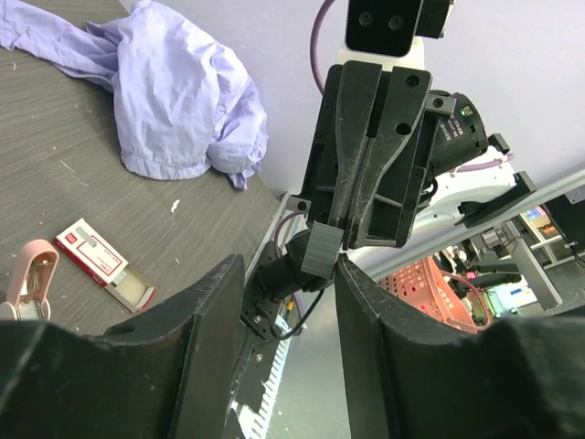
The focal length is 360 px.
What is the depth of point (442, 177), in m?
0.394
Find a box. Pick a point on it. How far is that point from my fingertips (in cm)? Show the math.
Where the fingertips would meet: pixel (287, 261), depth ≈ 14.9 cm
Box: pixel (79, 241), depth ≈ 36.5 cm
Ahead = object depth − fingertip depth = 36.5 − 14.9 = 21.6 cm
Right of the fingertips ≈ -21.6 cm
Down from the fingertips ≈ 0.5 cm
Straight-line distance = √(ahead² + right² + down²) = √(21.6² + (-21.6)² + 0.5²) = 30.6 cm
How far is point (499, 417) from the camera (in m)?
0.037
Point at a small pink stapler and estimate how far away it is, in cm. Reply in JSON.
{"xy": [27, 304], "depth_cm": 29.2}
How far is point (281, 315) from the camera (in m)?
0.603
